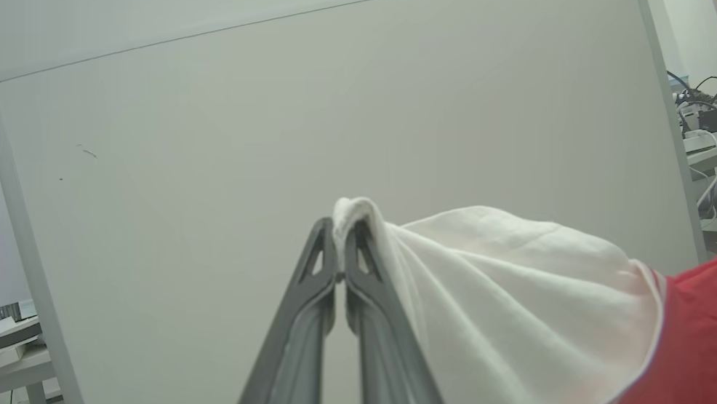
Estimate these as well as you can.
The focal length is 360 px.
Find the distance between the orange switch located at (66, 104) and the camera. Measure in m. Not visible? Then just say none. none
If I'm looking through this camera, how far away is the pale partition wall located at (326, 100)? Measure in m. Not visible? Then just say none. around 0.559 m
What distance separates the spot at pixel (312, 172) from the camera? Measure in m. around 0.558 m
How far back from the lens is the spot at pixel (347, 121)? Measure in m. around 0.568 m
